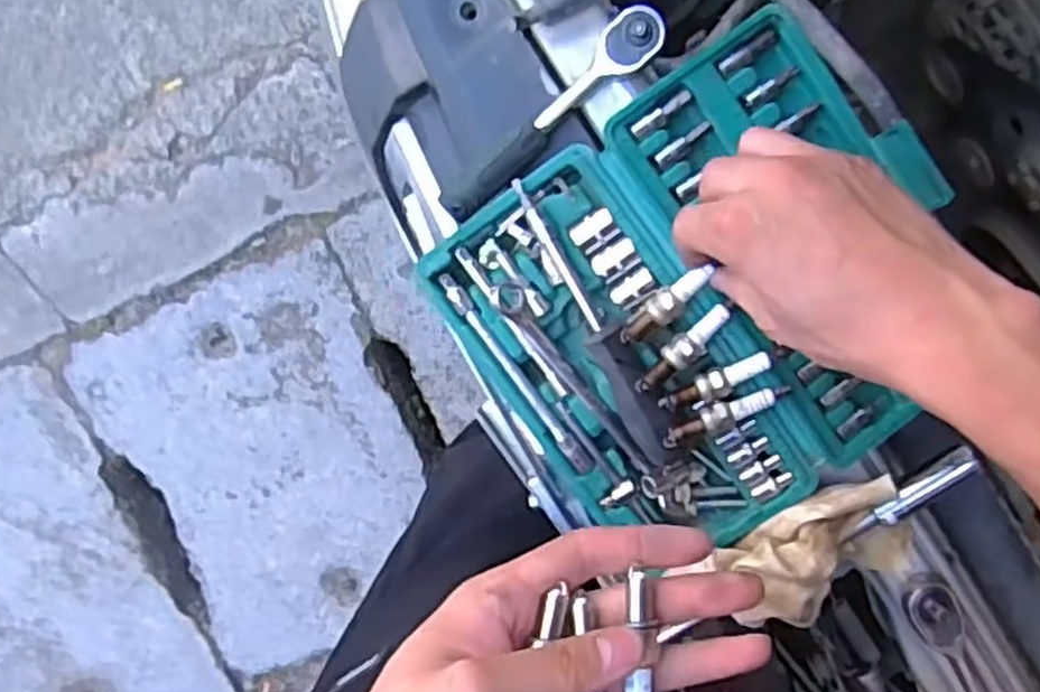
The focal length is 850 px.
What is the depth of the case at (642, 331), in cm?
46.4
